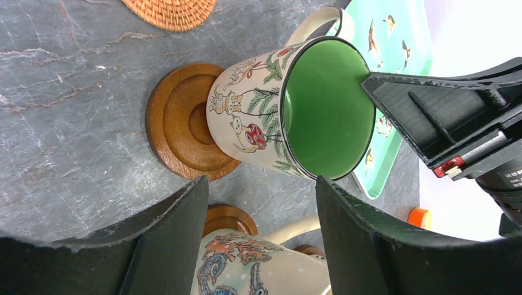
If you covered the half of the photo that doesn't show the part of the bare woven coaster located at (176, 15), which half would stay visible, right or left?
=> Left.
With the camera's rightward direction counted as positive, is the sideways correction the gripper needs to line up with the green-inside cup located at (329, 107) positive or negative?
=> Positive.
